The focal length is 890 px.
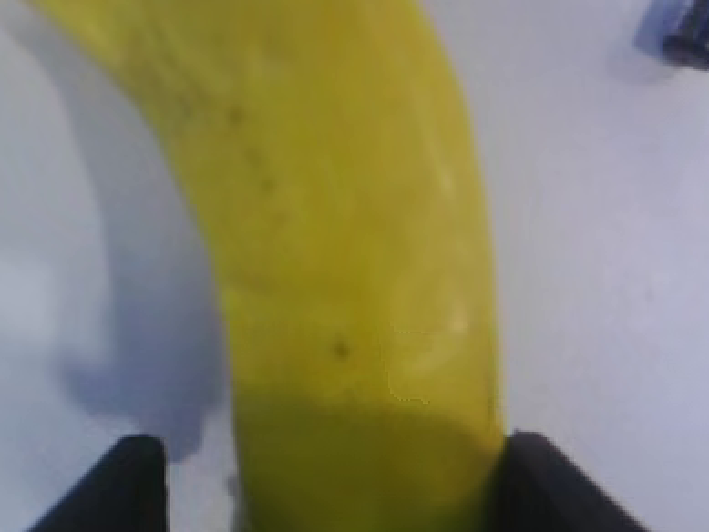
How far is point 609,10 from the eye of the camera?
0.441ft

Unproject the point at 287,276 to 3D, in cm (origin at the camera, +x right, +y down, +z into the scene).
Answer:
(-0.7, 0.1, 9.9)

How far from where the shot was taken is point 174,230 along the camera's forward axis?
0.133 m

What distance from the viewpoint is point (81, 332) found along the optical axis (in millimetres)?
134

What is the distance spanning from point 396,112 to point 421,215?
0.012 m

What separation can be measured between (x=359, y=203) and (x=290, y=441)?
0.029 meters

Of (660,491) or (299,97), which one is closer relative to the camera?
(299,97)

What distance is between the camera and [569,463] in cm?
10.9

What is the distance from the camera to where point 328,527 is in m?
0.103

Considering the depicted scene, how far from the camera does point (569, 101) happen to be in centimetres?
13.6

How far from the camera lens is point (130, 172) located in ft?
0.429

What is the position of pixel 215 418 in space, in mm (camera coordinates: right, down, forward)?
(-21, 24, 138)

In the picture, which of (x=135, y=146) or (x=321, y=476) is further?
(x=135, y=146)

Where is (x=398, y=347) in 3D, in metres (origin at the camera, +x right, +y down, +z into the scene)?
(0.005, 0.009, 0.100)

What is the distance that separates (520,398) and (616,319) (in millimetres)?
19

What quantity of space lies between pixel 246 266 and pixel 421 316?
20mm

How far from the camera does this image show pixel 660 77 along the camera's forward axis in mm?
137

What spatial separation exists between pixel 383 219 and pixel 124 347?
0.056 m

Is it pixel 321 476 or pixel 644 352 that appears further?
pixel 644 352

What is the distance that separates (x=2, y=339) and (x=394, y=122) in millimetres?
72

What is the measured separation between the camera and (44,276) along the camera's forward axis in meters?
0.132
